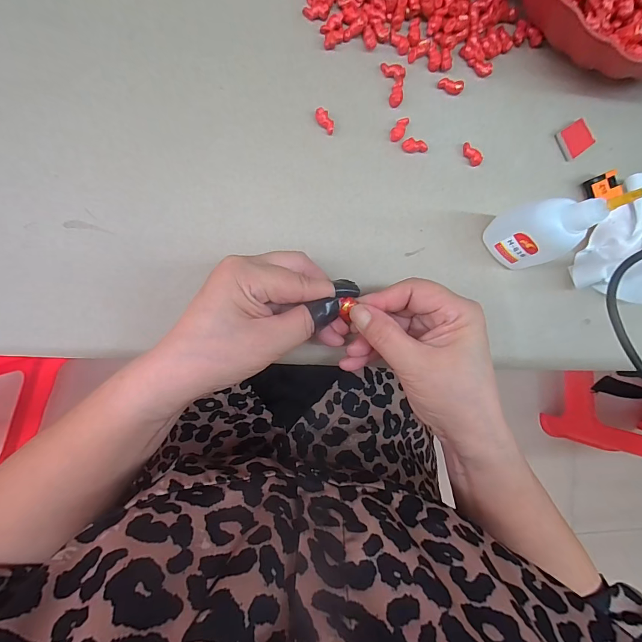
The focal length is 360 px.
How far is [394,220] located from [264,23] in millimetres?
163

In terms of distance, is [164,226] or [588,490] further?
[588,490]

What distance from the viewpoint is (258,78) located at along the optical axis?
0.821ft

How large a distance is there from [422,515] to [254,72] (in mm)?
310

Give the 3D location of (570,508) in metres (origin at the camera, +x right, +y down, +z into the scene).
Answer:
(0.805, 0.604, 1.156)

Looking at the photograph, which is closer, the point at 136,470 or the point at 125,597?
the point at 125,597

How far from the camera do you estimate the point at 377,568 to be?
17.9cm

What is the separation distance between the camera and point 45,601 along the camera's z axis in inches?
6.12

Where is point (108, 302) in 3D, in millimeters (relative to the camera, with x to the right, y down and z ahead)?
(-143, -12, 242)

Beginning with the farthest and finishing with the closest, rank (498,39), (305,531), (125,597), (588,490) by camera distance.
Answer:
(588,490)
(498,39)
(305,531)
(125,597)

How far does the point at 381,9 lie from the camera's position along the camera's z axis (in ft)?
0.84

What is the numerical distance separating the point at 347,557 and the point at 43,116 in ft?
1.06

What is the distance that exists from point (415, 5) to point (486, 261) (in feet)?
0.62

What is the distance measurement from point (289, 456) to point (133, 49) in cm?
32.7

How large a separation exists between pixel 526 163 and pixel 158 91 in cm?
27.7

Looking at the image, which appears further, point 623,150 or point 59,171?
point 623,150

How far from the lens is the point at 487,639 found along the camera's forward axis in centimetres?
16.1

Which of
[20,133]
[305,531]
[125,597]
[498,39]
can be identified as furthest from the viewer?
[498,39]

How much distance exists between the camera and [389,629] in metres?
0.16

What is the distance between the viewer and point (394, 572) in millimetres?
177

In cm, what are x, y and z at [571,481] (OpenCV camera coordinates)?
(80.4, 51.7, 115.1)

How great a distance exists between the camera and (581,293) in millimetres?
283

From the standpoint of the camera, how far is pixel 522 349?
286 mm
